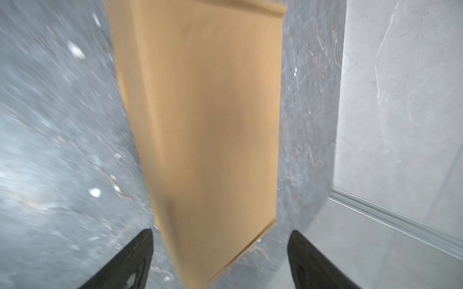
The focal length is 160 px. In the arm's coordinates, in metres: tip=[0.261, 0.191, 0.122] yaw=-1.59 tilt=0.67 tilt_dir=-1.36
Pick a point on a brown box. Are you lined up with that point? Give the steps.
Brown box: at (198, 52)
Where the gripper would land, going straight down: (175, 188)
Error right in the picture ~ 0.028 m
Error up in the picture ~ 0.101 m
Picture right, in the arm's axes = (cos(yaw), sin(yaw)) = (cos(-1.59), sin(-1.59)) = (-0.019, -1.000)
Picture up, in the arm's axes = (-sin(yaw), cos(yaw)) = (1.000, -0.019)
Move = error right * picture right + error up * picture up = 0.028 * (-0.019, -1.000) + 0.101 * (1.000, -0.019) = (0.100, -0.030) m
New position = tip + move = (0.261, 0.191) + (0.100, -0.030) = (0.361, 0.161) m
Length of the move = sqrt(0.100**2 + (-0.030)**2) = 0.104 m
Lined up (within 0.02 m)? 0.104 >= 0.02, so no
